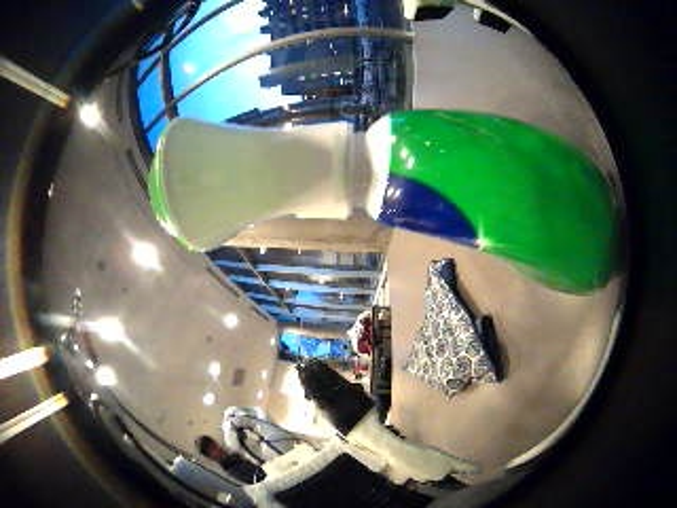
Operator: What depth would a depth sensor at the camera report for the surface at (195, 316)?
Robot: 2.85 meters.
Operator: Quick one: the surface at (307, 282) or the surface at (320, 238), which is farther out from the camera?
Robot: The surface at (307, 282).
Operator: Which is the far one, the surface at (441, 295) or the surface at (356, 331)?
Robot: The surface at (356, 331).
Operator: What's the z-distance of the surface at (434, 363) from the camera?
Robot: 0.27 meters.
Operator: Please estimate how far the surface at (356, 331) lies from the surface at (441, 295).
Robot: 1.78 meters.
